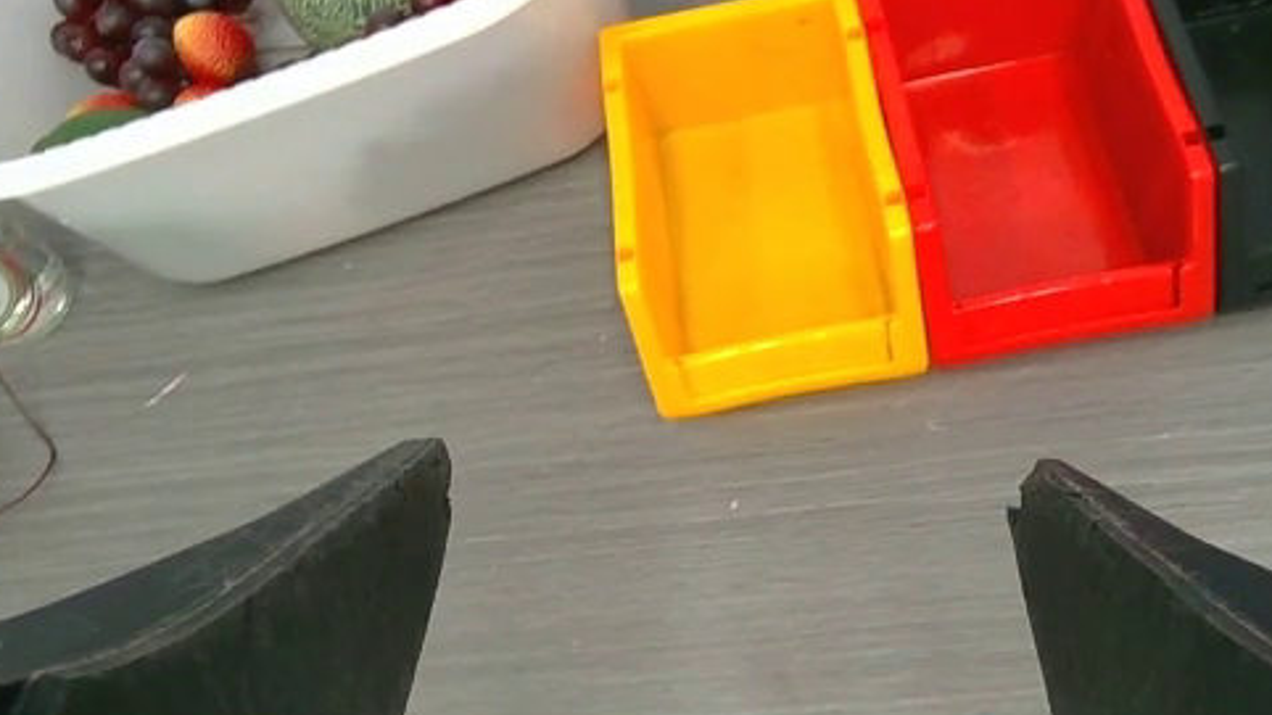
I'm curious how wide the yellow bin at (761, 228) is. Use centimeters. 11.7cm
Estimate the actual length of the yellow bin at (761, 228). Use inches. 7.2in
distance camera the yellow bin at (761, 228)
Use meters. 0.510m
